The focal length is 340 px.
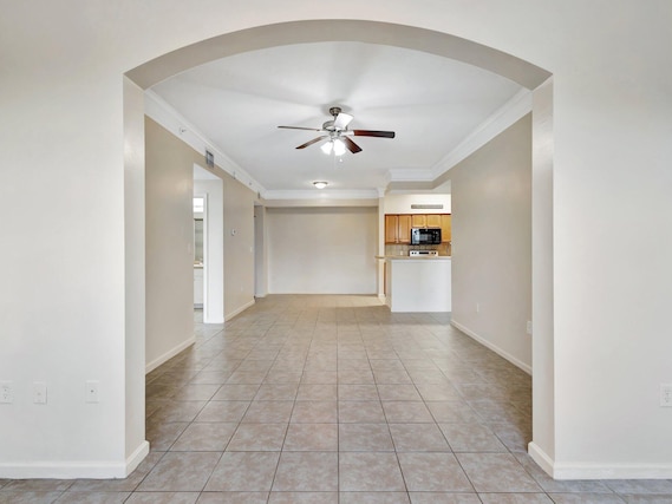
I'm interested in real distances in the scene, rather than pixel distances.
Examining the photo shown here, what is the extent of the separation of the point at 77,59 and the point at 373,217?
25.6 ft

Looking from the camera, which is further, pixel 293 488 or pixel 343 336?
pixel 343 336

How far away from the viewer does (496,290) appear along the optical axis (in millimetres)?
3795

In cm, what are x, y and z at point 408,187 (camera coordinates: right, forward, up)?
(132, 628, 119)

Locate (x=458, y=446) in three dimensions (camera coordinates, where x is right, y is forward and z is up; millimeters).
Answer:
(729, 2038, -1155)

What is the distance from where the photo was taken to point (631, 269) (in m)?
1.76

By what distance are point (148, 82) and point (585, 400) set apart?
2.89 m

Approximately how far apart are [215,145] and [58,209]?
317 centimetres

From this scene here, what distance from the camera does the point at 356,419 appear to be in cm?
236

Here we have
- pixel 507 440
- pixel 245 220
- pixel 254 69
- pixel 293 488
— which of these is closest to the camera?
pixel 293 488

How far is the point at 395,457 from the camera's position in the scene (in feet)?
6.33

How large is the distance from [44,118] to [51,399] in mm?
1457

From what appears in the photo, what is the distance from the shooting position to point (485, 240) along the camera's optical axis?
160 inches

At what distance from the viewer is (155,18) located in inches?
69.6

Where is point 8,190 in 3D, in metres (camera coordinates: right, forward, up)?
(-1.69, 1.78, 0.32)

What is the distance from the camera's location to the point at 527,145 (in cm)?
313

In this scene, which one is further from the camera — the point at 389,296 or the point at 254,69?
the point at 389,296

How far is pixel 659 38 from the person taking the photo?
1.76 m

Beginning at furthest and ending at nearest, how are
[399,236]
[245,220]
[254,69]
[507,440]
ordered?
[399,236] → [245,220] → [254,69] → [507,440]

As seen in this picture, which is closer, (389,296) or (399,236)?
(389,296)

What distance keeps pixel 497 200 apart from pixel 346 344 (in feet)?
7.89

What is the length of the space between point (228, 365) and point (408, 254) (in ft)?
19.9

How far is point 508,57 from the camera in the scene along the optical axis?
5.83 ft
